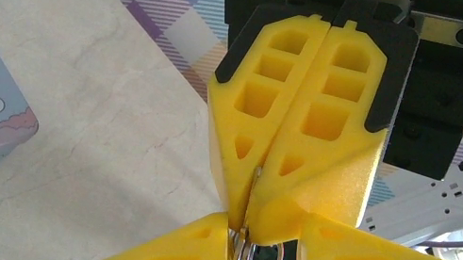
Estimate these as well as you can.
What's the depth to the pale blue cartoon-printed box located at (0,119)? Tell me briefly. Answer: It's 12.1 inches away.
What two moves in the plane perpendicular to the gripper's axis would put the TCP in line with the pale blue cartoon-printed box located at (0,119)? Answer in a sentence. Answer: The gripper should go 8.7 inches to the left and 3.2 inches down.
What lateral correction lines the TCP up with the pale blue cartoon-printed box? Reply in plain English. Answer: Roughly 8.7 inches to the left for the pale blue cartoon-printed box.
